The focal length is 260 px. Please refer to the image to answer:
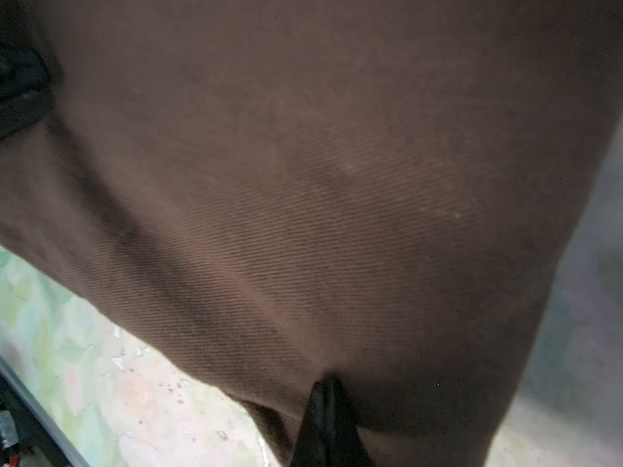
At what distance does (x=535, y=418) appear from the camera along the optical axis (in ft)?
0.30

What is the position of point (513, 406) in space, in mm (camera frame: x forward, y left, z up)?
(95, -77, -62)

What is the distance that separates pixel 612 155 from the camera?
0.08 meters

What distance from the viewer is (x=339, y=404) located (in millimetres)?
78

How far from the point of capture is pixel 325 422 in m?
0.07

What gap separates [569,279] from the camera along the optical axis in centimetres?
8.5

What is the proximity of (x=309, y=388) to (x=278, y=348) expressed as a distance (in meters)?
0.02

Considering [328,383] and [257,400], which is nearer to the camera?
[328,383]

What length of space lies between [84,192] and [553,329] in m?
0.21

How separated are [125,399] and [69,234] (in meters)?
0.14

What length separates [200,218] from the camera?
10.4 centimetres

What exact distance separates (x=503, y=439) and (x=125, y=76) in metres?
0.21

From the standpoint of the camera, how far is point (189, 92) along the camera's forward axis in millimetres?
109

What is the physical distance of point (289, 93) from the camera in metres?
0.09

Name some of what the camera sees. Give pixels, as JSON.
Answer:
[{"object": "trousers", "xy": [308, 202]}]

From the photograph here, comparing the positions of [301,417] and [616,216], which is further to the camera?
[301,417]

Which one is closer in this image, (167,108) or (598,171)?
(598,171)

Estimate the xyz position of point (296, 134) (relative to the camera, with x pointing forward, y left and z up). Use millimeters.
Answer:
(88, 5, 30)
